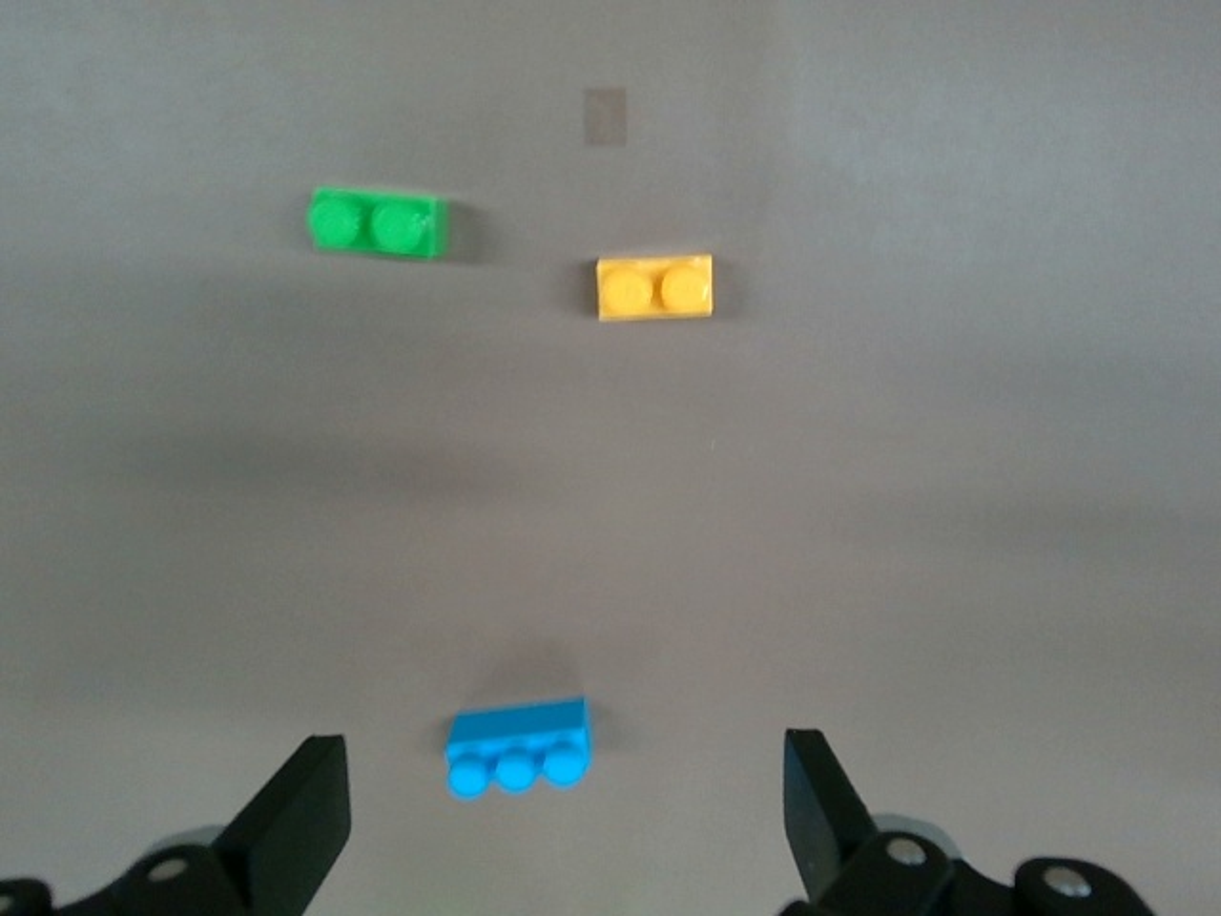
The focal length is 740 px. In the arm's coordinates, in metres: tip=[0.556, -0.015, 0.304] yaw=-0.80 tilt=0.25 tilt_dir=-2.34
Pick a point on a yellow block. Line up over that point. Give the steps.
Yellow block: at (638, 287)
Where the gripper would land: (593, 400)
Error right in the image ≈ 0.027 m
Error up in the image ≈ 0.073 m
Image right, in the arm's axes = (cos(yaw), sin(yaw)) = (cos(-0.80), sin(-0.80)) = (0.697, -0.717)
Image up, in the arm's axes = (-sin(yaw), cos(yaw)) = (0.717, 0.697)
Move = error right × image right + error up × image up = 0.027 × (0.697, -0.717) + 0.073 × (0.717, 0.697) = (0.071, 0.032) m
Target = tip + move = (0.556, -0.015) + (0.071, 0.032) = (0.627, 0.017) m
Distance to move = √(0.071² + 0.032²) = 0.078 m
Lined up before moving (within 0.02 m)? 0.078 ≥ 0.02, so no
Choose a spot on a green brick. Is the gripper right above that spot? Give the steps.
Green brick: at (350, 220)
Where the gripper would land: (593, 400)
Error right in the image ≈ -0.121 m
Error up in the image ≈ 0.111 m
Image right, in the arm's axes = (cos(yaw), sin(yaw)) = (cos(-0.80), sin(-0.80)) = (0.697, -0.717)
Image up, in the arm's axes = (-sin(yaw), cos(yaw)) = (0.717, 0.697)
Move = error right × image right + error up × image up = -0.121 × (0.697, -0.717) + 0.111 × (0.717, 0.697) = (-0.005, 0.164) m
Target = tip + move = (0.556, -0.015) + (-0.005, 0.164) = (0.551, 0.149) m
Distance to move = √((-0.005)² + 0.164²) = 0.164 m
Lined up (within 0.02 m)? 0.164 ≥ 0.02, so no
